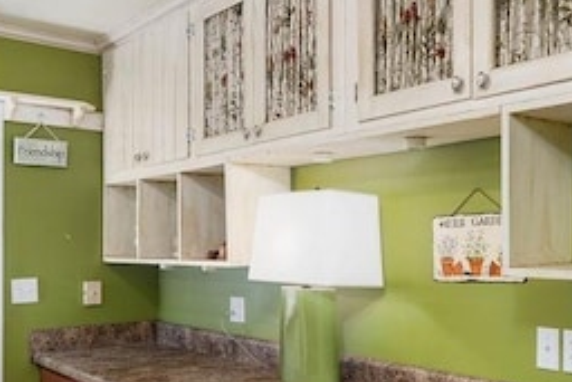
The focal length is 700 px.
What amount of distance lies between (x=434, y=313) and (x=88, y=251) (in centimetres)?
206

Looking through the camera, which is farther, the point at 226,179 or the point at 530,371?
the point at 226,179

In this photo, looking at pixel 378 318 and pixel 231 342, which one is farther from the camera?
pixel 231 342

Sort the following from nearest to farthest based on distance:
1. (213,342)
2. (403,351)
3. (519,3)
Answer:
1. (519,3)
2. (403,351)
3. (213,342)

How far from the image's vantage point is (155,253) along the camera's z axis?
3.30 metres

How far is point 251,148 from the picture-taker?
252 cm

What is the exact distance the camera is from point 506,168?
1624 mm

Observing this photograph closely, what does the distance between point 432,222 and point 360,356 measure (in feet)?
1.86

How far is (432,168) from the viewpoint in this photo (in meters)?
2.22

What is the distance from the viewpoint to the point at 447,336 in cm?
212

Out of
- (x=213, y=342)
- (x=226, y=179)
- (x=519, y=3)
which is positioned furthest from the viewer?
(x=213, y=342)

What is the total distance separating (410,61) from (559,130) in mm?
445

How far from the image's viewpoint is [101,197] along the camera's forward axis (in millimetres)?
3675

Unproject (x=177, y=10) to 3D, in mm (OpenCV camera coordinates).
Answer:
(-433, -739, 3018)

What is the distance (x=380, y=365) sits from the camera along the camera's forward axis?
2.31 m

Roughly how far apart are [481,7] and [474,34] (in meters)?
0.06

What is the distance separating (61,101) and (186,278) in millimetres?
1030

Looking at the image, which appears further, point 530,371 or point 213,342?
point 213,342

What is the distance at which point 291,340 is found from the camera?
2325 millimetres

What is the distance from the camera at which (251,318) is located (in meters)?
3.00

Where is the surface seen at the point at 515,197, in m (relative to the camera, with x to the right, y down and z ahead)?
(0.56, 0.02, 1.63)

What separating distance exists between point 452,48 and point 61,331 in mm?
2520

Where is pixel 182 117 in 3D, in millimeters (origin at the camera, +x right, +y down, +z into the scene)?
(-412, -293, 2950)
